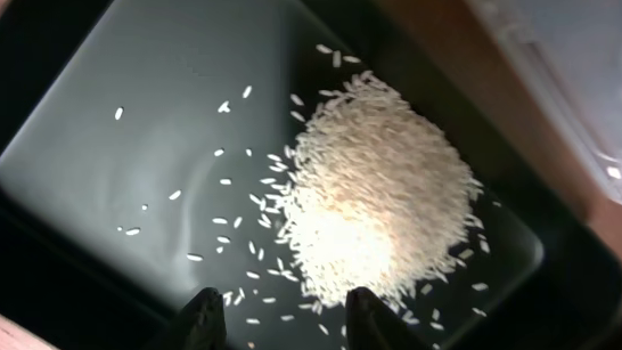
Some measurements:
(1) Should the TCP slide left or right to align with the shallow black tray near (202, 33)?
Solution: Left, judging by the image.
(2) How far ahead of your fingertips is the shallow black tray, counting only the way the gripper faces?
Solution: About 103mm along the axis.
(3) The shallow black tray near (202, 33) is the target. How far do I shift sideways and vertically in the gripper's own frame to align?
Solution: Shift 35mm to the left and 57mm up.
